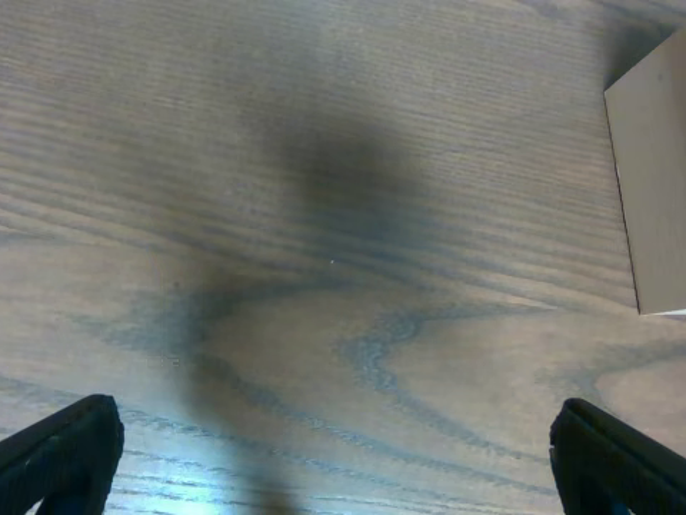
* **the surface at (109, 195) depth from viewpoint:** 224 millimetres
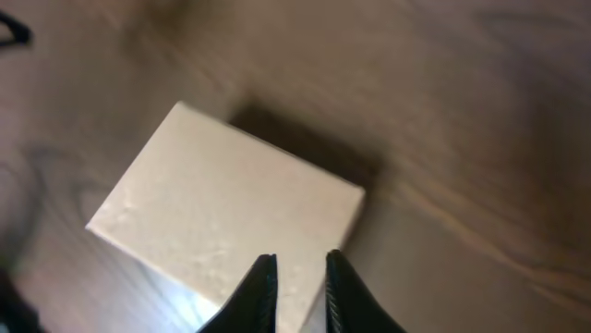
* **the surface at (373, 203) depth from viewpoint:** 350 millimetres
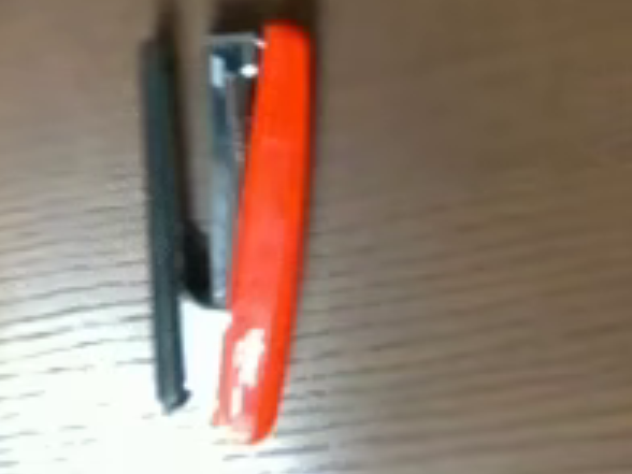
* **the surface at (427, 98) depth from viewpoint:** 265 millimetres
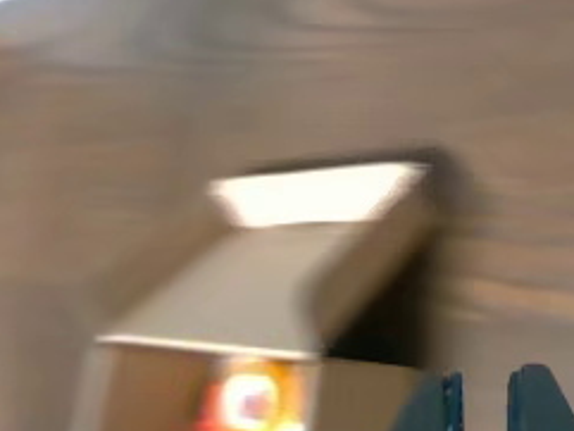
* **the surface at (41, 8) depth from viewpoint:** 1003 millimetres
